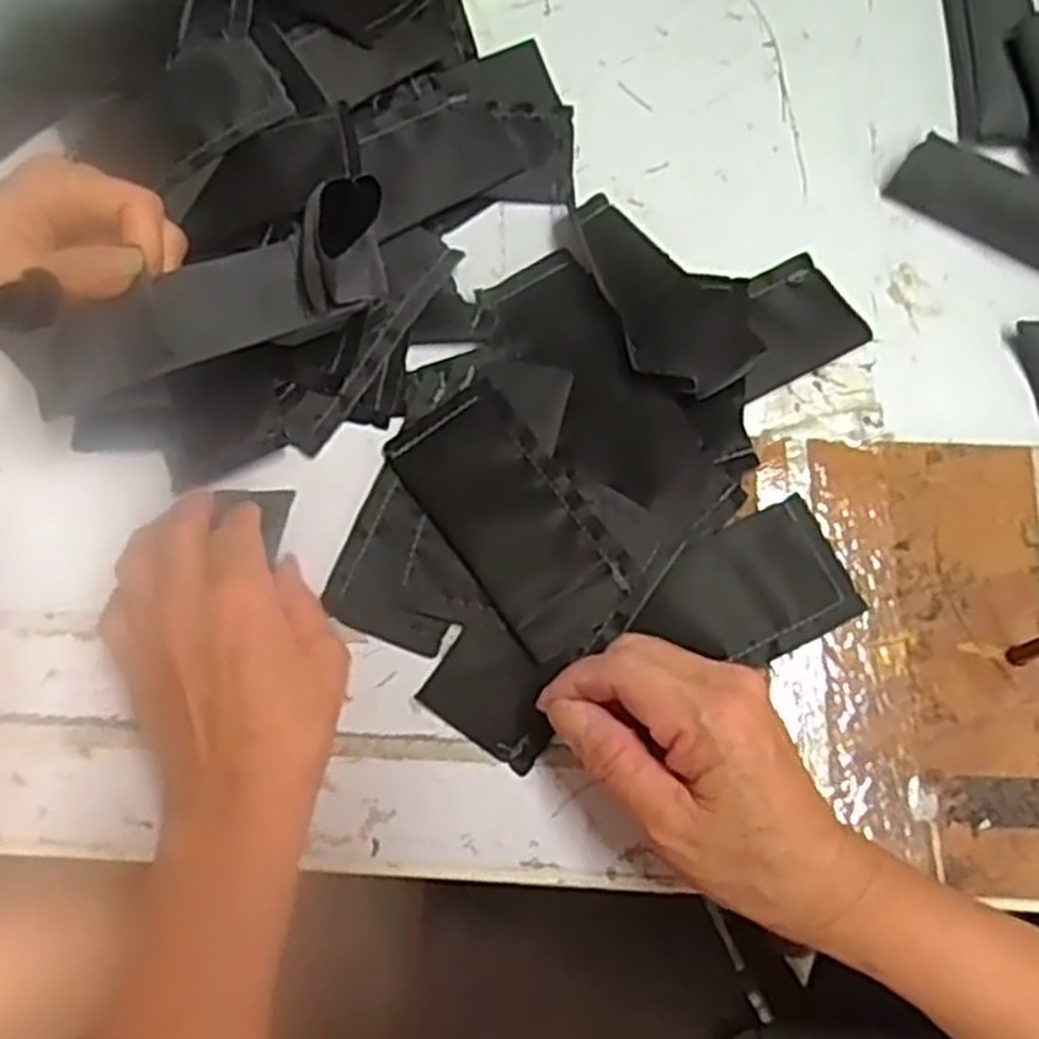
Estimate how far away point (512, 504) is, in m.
0.392
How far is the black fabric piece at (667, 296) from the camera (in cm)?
42.2
